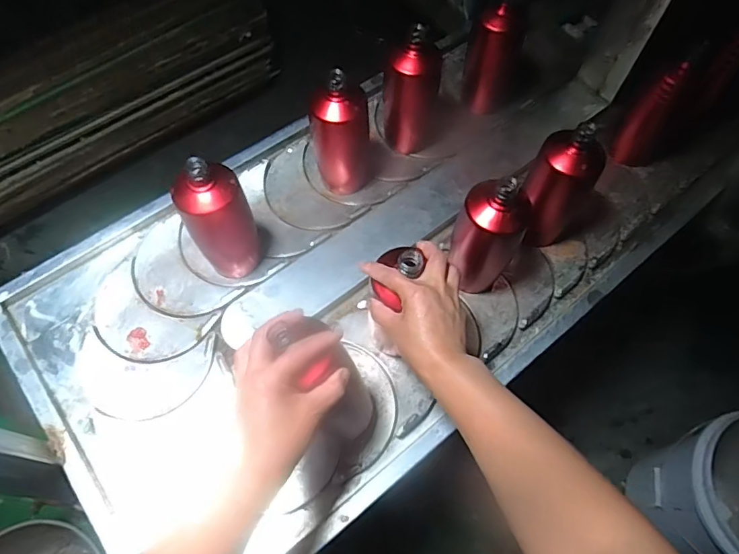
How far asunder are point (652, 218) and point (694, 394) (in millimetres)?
742

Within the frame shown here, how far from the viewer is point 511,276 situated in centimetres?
73.8

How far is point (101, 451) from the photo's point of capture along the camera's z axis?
0.631m

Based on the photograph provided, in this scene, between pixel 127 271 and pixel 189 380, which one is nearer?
pixel 189 380

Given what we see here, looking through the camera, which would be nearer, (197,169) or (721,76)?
(197,169)

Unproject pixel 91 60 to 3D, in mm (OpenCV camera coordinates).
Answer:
(-734, -572, 1328)

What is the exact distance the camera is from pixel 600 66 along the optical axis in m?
0.868

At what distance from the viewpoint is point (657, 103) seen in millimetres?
736

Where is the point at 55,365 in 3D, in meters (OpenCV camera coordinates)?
(-0.427, 0.120, 0.684)

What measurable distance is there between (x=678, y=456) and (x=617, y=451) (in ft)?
0.874

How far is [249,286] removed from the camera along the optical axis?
2.367 feet

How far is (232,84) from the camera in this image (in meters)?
1.639

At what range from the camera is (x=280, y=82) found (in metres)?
1.749

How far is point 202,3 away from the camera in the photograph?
143.5 cm

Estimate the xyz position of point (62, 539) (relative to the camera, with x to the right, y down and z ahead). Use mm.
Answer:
(-663, 566, 1085)

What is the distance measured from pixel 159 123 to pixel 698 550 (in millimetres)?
1778

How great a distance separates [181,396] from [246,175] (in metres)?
0.352

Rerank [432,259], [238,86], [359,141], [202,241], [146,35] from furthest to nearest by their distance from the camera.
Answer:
[238,86]
[146,35]
[359,141]
[202,241]
[432,259]

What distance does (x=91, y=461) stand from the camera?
2.031 ft

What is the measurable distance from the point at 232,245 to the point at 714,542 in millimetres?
1025

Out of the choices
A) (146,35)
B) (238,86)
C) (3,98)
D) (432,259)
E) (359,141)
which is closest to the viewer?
(432,259)

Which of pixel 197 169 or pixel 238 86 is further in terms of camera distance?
pixel 238 86

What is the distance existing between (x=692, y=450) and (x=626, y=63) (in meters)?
0.753
